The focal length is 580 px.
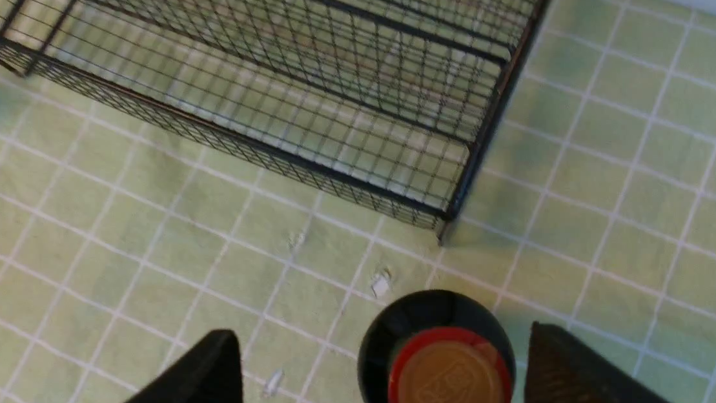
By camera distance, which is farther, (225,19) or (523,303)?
(225,19)

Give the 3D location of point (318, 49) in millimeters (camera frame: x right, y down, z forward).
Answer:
(-31, -119, 463)

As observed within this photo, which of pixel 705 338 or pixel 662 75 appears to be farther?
pixel 662 75

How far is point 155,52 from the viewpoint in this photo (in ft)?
1.56

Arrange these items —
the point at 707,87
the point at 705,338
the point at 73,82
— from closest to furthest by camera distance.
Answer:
the point at 705,338
the point at 707,87
the point at 73,82

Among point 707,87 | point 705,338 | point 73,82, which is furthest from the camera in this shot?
point 73,82

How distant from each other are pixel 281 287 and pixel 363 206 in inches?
3.27

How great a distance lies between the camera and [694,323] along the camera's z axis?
0.39m

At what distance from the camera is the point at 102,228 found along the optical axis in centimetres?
44.2

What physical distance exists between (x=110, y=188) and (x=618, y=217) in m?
0.37

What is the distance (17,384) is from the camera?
0.42 m

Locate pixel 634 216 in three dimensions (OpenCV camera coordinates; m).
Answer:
(0.194, 0.011, 0.409)

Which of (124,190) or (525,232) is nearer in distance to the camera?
(525,232)

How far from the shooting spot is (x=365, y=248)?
420 mm

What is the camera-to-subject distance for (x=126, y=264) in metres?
0.43

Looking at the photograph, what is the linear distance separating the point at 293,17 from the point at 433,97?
0.428ft

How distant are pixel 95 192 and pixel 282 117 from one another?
0.502ft

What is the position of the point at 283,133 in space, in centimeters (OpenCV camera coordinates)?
(-5.6, -5.2, 44.7)

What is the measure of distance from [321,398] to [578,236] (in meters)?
0.21

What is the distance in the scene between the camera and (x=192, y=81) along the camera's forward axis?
1.530 ft

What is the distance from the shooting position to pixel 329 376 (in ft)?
1.32

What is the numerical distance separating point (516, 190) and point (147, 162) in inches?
10.93

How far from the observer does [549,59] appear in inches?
17.50
